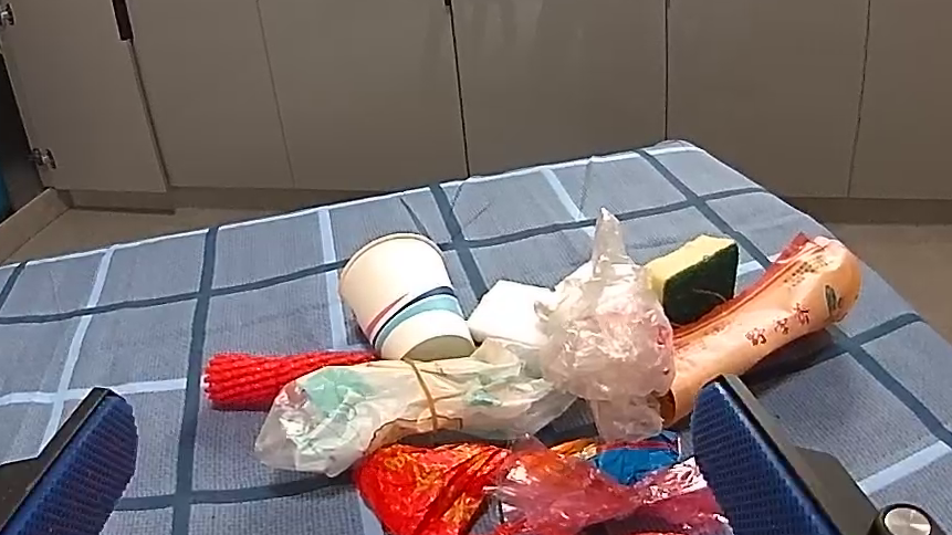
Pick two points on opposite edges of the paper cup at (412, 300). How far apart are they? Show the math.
Real span ~ 6.0 cm
Endpoints: (357, 321), (452, 286)
Span in pixels = sqrt((452 - 357)**2 + (321 - 286)**2) = 101 px
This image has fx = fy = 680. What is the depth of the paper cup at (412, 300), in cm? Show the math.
Depth = focal length * real span / span in pixels = 680 * 6.0 / 101 = 40.4 cm
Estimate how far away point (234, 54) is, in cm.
151.3
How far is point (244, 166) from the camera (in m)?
1.653
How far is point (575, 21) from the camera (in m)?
1.267
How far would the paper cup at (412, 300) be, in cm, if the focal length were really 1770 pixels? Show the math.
Depth = focal length * real span / span in pixels = 1770 * 6.0 / 101 = 105.1 cm
